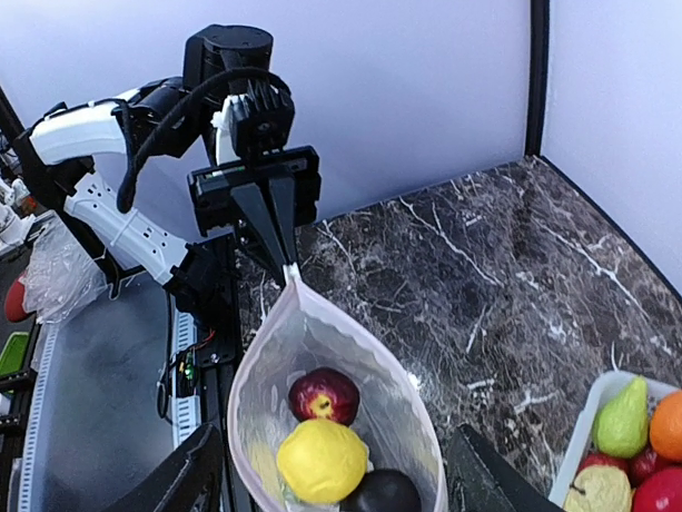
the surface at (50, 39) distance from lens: 410 mm
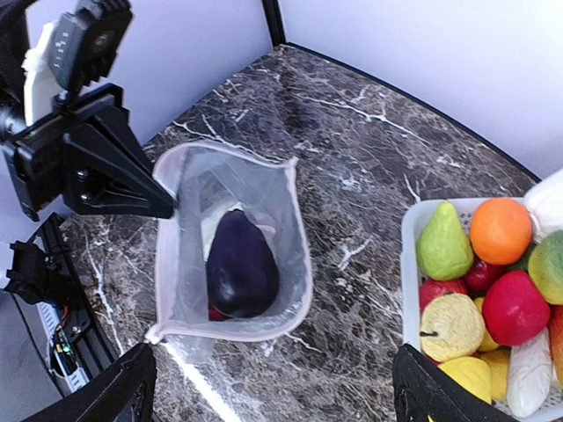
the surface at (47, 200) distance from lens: 161 mm
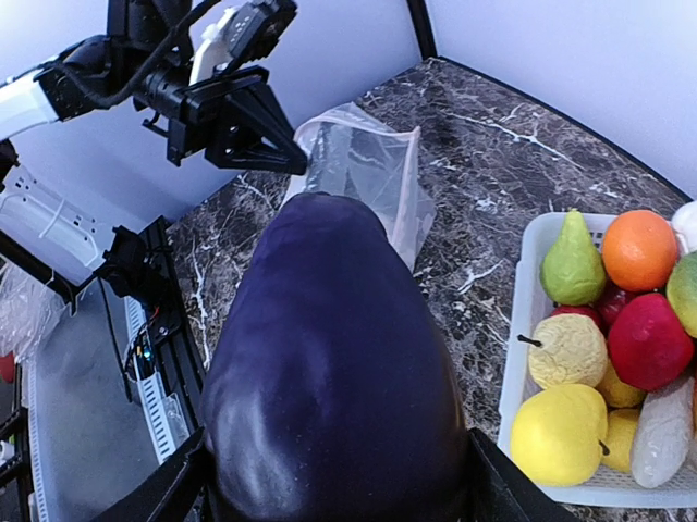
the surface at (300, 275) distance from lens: 88 mm
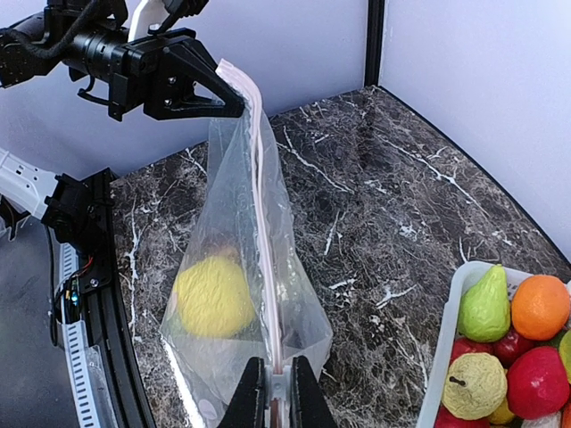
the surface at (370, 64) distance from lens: 726 mm
